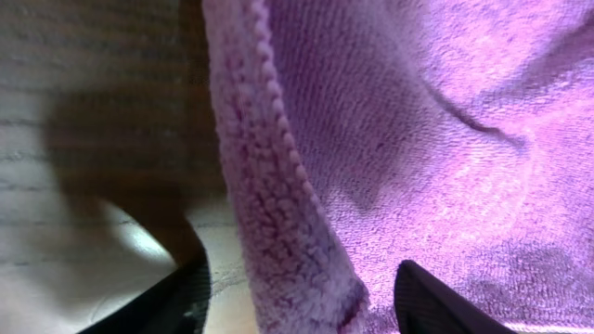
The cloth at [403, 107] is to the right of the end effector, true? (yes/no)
Yes

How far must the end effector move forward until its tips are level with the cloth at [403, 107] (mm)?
Approx. 23mm

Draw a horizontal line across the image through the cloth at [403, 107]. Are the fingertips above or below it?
Below

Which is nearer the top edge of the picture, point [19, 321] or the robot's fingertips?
The robot's fingertips

